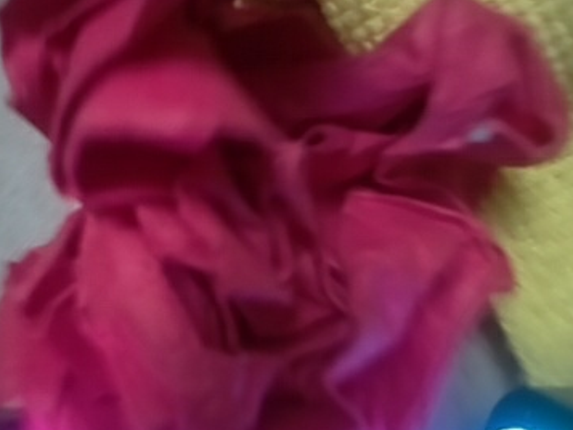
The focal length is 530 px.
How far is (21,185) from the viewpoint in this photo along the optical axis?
7.6 centimetres

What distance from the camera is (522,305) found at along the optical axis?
0.070 meters

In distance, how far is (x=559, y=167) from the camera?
0.222 ft

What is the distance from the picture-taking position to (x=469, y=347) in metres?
0.073

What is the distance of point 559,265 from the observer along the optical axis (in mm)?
69

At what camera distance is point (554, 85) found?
0.064 meters

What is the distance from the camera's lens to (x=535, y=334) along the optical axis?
69 mm
